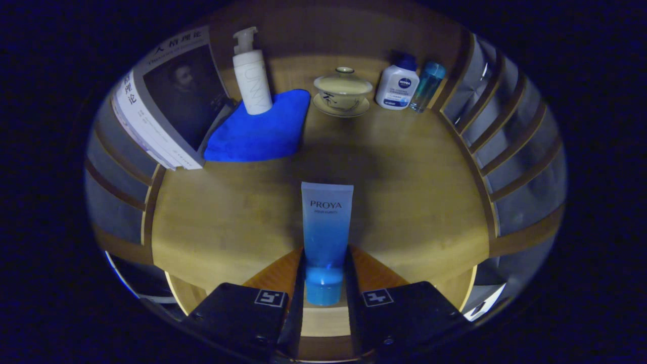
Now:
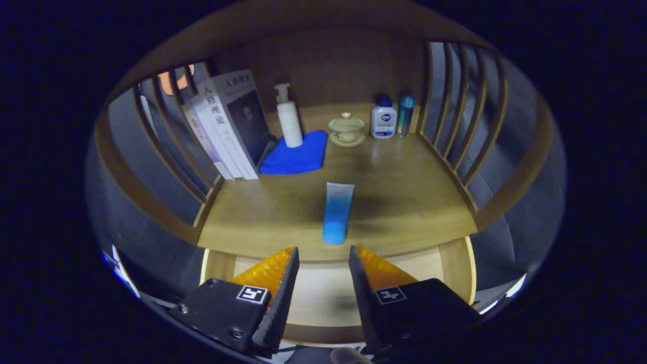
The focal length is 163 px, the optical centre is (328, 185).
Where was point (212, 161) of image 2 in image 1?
[143, 150]
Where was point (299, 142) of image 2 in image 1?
[266, 107]
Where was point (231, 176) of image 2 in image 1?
[169, 165]
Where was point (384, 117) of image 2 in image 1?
[402, 82]
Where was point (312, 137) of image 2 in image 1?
[287, 100]
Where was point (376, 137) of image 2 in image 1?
[383, 106]
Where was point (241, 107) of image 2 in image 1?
[171, 69]
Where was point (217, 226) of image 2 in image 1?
[165, 244]
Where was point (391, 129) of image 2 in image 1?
[407, 99]
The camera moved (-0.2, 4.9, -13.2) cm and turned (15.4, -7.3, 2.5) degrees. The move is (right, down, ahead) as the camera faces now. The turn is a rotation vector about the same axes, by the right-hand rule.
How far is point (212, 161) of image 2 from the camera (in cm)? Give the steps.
Match in image 1: (143, 150)
Lens distortion: too large to triangulate
Depth ≈ 28.4 cm
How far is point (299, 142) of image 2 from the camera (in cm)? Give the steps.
Match in image 1: (266, 107)
Lens distortion: too large to triangulate
Depth ≈ 38.2 cm
